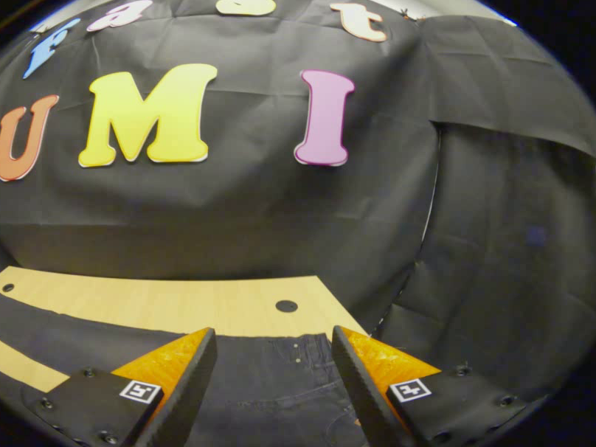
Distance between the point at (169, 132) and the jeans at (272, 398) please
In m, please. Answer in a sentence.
I get 0.639 meters.
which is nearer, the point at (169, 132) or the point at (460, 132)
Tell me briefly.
the point at (169, 132)
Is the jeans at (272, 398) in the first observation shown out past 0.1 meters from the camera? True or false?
true
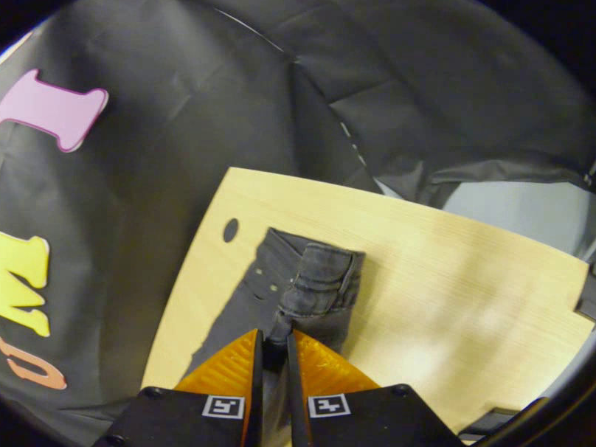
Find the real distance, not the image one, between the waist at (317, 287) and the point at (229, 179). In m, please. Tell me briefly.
Somewhere around 0.491 meters.
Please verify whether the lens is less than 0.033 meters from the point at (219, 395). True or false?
false
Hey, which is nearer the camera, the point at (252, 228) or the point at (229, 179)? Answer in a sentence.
The nearer one is the point at (252, 228).
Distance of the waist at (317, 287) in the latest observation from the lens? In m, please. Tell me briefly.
0.136 meters, roughly.
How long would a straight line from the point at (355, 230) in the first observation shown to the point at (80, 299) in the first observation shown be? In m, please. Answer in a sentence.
My estimate is 0.861 meters.
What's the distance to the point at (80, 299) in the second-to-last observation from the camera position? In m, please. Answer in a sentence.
I'd estimate 0.391 meters.
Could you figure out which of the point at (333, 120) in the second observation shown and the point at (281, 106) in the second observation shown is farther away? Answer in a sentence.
The farther one is the point at (333, 120) in the second observation shown.
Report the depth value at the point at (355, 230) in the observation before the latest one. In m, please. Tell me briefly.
Roughly 0.755 meters from the viewpoint.
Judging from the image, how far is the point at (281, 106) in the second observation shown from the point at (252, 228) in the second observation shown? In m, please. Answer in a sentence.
I'd say 0.443 meters.
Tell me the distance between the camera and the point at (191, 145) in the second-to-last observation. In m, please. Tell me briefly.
Roughly 0.496 meters.
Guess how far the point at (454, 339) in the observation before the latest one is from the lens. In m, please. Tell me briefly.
Somewhere near 0.688 meters.
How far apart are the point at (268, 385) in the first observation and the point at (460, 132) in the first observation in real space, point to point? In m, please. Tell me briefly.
Roughly 1.027 meters.
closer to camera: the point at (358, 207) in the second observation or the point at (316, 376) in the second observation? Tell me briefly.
Going with the point at (316, 376) in the second observation.
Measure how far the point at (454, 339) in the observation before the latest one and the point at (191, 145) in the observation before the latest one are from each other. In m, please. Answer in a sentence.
It's about 1.167 meters.
